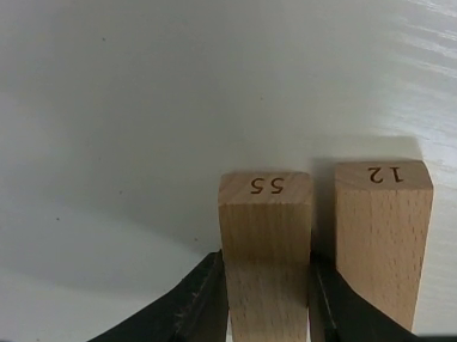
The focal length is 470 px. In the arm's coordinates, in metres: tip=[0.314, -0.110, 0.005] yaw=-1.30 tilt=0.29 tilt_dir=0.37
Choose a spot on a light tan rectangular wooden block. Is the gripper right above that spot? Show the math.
Light tan rectangular wooden block: pixel (264, 207)
Where the gripper would land: (268, 263)
Gap right in the picture: about 0.001 m
Gap up in the picture: about 0.032 m
Picture right, in the arm's axes = (cos(yaw), sin(yaw)) = (cos(-1.30), sin(-1.30)) = (0.267, -0.964)
Picture up, in the arm's axes = (-sin(yaw), cos(yaw)) = (0.964, 0.267)
Move = gap right * picture right + gap up * picture up = 0.001 * (0.267, -0.964) + 0.032 * (0.964, 0.267) = (0.031, 0.008) m
Goal = tip + move = (0.314, -0.110) + (0.031, 0.008) = (0.345, -0.102) m
Length of the move = sqrt(0.031^2 + 0.008^2) = 0.032 m
Lined up (within 0.02 m)? 0.032 >= 0.02, so no
